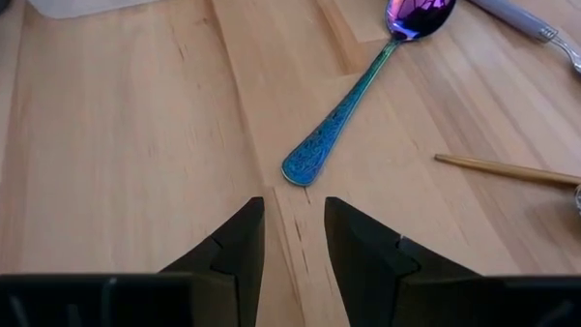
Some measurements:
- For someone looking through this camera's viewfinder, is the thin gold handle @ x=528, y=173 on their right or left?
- Right.
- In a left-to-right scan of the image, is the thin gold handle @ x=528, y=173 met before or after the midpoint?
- After.
